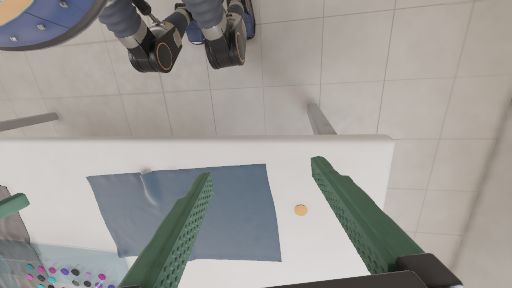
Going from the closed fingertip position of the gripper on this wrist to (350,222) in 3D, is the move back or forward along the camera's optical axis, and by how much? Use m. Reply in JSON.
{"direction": "back", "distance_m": 0.072}

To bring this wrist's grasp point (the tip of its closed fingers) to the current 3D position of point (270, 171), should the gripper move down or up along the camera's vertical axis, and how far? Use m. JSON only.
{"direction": "down", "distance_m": 0.034}

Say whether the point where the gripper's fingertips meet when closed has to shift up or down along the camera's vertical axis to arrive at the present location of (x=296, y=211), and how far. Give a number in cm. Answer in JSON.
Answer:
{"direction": "down", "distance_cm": 12.6}

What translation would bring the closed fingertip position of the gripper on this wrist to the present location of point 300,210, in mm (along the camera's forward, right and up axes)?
(283, 94, -123)

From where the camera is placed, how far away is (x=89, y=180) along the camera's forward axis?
1.742ft

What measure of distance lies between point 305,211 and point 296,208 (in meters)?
0.021

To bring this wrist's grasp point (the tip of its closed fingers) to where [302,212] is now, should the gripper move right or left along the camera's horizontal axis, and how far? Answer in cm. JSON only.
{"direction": "right", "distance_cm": 9.9}

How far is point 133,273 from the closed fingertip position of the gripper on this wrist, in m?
0.105

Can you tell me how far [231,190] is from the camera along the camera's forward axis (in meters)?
0.465

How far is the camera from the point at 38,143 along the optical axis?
52.1 centimetres

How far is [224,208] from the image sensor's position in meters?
0.487

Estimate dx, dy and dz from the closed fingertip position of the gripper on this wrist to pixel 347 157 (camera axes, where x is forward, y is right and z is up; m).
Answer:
(0.227, 0.173, -0.002)

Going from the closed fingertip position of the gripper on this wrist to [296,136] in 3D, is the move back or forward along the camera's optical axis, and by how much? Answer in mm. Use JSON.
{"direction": "forward", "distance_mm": 248}

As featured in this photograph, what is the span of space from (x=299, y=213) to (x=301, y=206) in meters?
0.019

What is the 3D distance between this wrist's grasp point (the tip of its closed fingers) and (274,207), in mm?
319

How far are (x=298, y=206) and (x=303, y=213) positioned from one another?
0.021m

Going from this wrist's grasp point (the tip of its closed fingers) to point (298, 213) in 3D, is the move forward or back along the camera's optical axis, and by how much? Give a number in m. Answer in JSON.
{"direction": "forward", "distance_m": 0.286}

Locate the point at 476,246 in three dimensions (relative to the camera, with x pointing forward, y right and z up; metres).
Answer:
(1.099, 1.196, -0.556)

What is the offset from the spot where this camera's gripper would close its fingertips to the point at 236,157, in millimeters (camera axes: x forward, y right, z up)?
(269, -46, -4)

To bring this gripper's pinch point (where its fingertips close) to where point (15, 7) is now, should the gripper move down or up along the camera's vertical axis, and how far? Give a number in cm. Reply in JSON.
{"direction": "up", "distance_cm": 16.6}
